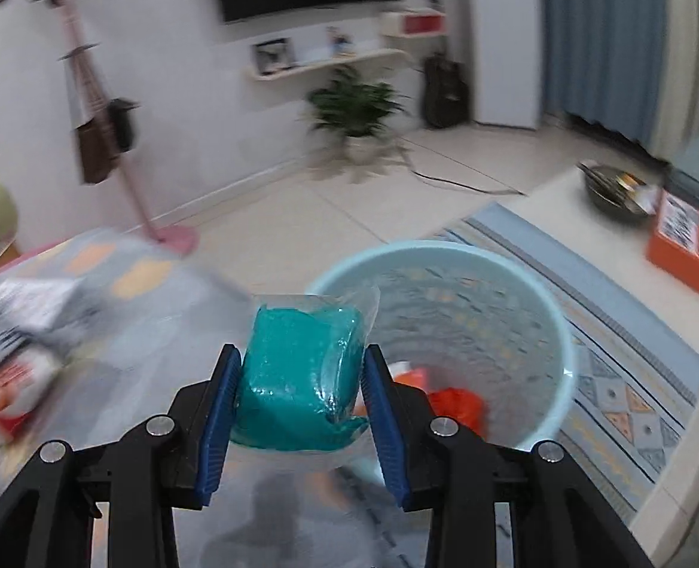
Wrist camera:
(1) In terms of depth, which comes first from the camera: the spot at (102, 394) or the spot at (171, 217)? Use a full sentence.
Solution: In this photo, of the spot at (102, 394) and the spot at (171, 217), the one closer to the camera is the spot at (102, 394).
(2) I'd like the distance from the camera to the spot at (110, 150). (Unit: cm) Use a full sentence.
Solution: The spot at (110, 150) lies at roughly 112.2 cm from the camera.
(3) Am I right that the spot at (37, 117) is closer to the camera than the spot at (589, 136), or not?
Solution: yes
(4) Of the spot at (426, 354) and the spot at (375, 233), which one is farther from the camera? Use a full sentence.
Solution: In terms of distance to the camera, between the spot at (375, 233) and the spot at (426, 354) the larger belongs to the spot at (375, 233).
(5) Judging from the image, how far is the spot at (375, 233) from the spot at (37, 117) (cm)? Use a full sentence.
Solution: Between the spot at (375, 233) and the spot at (37, 117), the distance is 157.7 cm.
(6) how far is it the spot at (426, 354) to the spot at (102, 394)
(Unit: cm) Use a full sentence.
Solution: The straight-line distance between the spot at (426, 354) and the spot at (102, 394) is 38.5 cm.
(7) Distance, the spot at (171, 217) to the spot at (589, 136) (cm)? Use a full sentence.
Solution: Taking depth into account, the spot at (171, 217) and the spot at (589, 136) are 284.0 cm apart.
